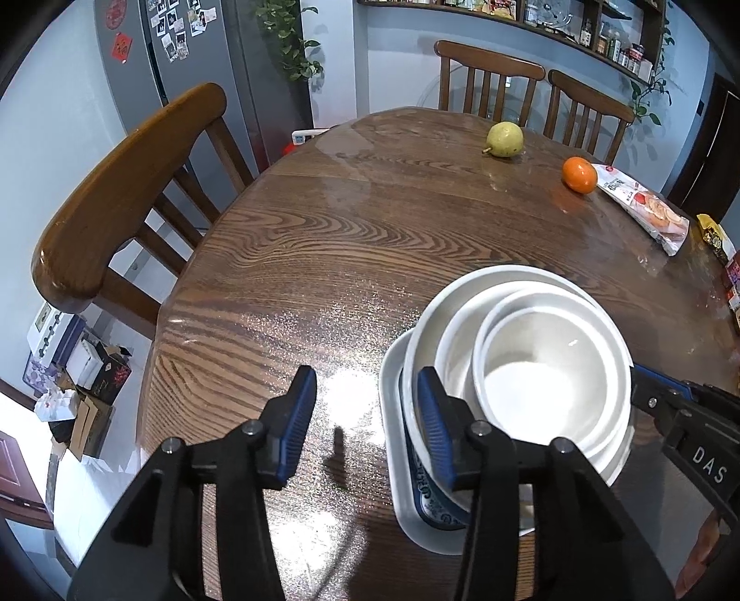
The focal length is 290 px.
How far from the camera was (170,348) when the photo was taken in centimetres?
20.1

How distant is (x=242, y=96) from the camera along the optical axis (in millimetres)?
724

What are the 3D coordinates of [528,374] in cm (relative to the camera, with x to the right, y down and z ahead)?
(9.2, 4.2, 14.4)

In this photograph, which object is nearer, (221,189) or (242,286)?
(242,286)

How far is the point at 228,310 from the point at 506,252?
26.4cm

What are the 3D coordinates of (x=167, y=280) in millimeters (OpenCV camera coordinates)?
(-1103, -119, 1245)

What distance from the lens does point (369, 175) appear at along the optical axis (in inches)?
12.78

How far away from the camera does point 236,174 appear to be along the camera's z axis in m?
0.44

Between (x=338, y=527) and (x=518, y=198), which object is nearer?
(x=338, y=527)

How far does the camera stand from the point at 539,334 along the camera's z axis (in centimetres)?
13.4

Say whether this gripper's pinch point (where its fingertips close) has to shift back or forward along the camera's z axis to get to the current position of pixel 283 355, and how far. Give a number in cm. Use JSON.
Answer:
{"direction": "forward", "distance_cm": 6.9}

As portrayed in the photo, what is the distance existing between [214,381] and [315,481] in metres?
0.11

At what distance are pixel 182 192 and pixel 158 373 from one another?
30.4 centimetres

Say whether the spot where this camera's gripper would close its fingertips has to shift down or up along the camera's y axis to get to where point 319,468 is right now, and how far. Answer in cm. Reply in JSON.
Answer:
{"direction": "down", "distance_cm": 7.1}

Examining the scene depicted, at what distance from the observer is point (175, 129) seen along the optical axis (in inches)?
11.03

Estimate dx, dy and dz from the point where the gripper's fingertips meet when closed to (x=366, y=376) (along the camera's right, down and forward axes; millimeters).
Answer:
(-3, 16, 61)

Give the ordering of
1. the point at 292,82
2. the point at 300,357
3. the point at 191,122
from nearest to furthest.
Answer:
the point at 300,357, the point at 191,122, the point at 292,82

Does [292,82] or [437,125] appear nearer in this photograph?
[437,125]

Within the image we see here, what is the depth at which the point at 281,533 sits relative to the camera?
0.13m

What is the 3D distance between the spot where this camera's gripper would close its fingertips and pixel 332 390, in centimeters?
6.6

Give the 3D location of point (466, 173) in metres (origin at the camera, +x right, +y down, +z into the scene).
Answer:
(0.125, -0.170, 0.332)

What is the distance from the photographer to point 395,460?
142mm

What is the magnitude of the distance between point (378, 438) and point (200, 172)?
4.369ft

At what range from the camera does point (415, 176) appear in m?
0.32

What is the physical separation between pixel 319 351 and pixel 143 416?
169 mm

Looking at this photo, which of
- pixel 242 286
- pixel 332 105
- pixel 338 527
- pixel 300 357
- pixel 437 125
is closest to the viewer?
pixel 338 527

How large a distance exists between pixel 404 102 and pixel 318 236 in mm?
1282
